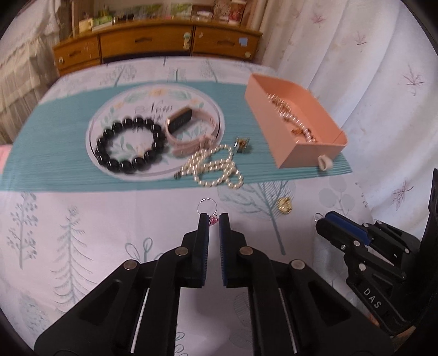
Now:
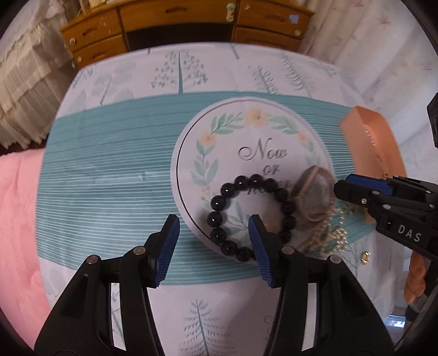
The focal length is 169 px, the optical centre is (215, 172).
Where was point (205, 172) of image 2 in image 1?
[109, 121]
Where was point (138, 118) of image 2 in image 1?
[85, 99]
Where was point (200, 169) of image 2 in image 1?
[106, 120]
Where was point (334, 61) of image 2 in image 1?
[276, 69]
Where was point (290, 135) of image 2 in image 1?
[182, 100]
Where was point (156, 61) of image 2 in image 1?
[108, 70]
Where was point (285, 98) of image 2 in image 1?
[190, 82]
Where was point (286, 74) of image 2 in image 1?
[200, 70]
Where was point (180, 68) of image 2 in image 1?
[121, 73]
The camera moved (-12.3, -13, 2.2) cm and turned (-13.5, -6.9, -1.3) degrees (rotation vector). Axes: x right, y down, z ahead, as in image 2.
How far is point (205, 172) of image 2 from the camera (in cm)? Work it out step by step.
Same point in image 1: (109, 121)
Lens distortion: too large to triangulate
Depth ~ 18.0 cm
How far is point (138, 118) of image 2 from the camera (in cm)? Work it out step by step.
Same point in image 1: (85, 99)
Lens distortion: too large to triangulate
Depth ~ 19.8 cm
